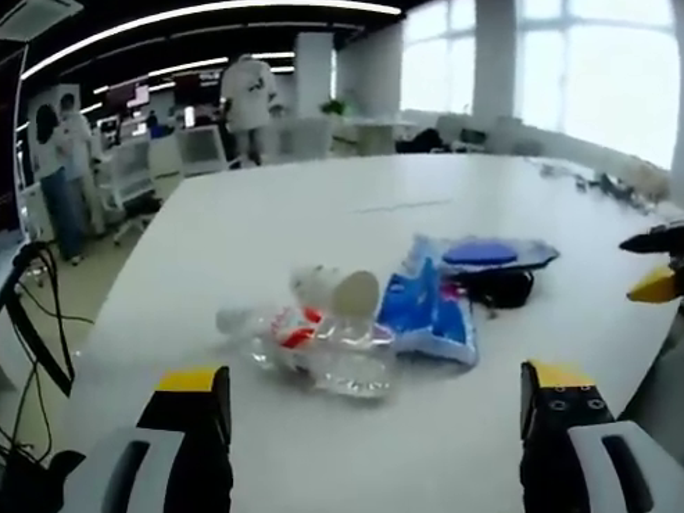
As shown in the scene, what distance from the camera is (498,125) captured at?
6.673 ft

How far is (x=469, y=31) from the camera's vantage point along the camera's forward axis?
2.524m

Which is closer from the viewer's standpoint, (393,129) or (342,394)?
(342,394)

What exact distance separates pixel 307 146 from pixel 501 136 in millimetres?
1605

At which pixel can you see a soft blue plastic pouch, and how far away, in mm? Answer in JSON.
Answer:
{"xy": [432, 308], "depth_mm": 293}

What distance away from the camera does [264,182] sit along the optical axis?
852 mm

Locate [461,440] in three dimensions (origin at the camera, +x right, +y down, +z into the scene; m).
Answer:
(0.090, 0.147, 0.187)

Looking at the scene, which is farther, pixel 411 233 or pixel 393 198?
pixel 393 198

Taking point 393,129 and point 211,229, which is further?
point 393,129

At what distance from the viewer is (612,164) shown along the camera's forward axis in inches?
59.08

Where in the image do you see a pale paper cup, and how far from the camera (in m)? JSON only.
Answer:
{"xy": [346, 293], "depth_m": 0.281}

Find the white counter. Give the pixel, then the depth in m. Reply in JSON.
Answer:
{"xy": [310, 219], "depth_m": 0.584}

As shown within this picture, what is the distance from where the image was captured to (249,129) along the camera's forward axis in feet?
7.807

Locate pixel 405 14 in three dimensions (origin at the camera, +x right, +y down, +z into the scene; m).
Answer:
(0.935, -3.890, 3.487)

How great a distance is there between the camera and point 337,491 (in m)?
0.159

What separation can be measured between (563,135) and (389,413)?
279.2cm

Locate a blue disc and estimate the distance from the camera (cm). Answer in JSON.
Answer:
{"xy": [490, 254], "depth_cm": 38.1}

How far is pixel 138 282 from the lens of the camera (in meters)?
0.390

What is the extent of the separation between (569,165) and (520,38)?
1.802 m

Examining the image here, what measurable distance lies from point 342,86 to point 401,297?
656.6 cm

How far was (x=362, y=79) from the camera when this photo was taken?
17.235 feet

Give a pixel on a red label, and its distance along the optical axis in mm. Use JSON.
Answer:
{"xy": [297, 336], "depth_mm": 231}
